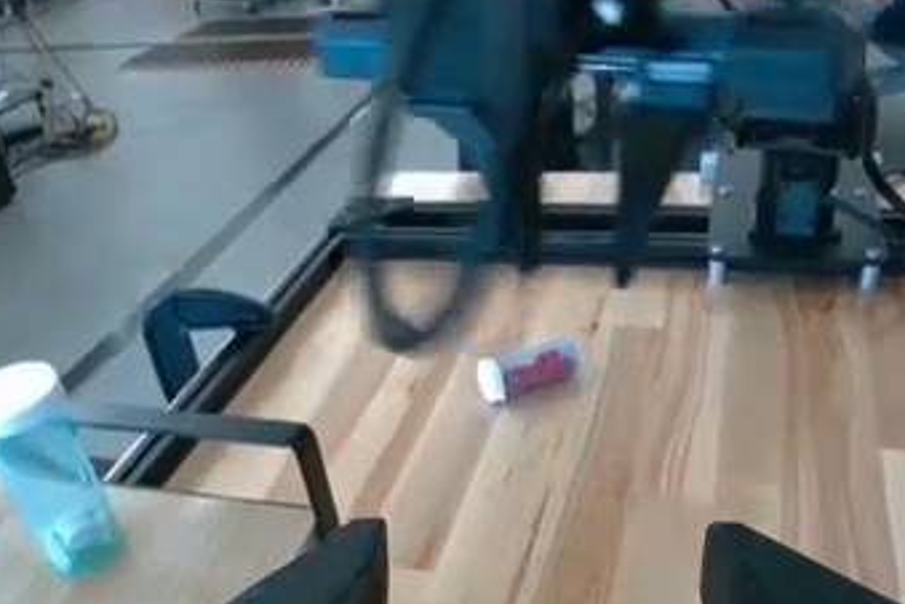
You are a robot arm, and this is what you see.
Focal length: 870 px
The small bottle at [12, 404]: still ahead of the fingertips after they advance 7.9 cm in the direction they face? Yes.
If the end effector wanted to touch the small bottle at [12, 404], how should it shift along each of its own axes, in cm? 13.8 cm left, 2.2 cm down, 12.2 cm forward.
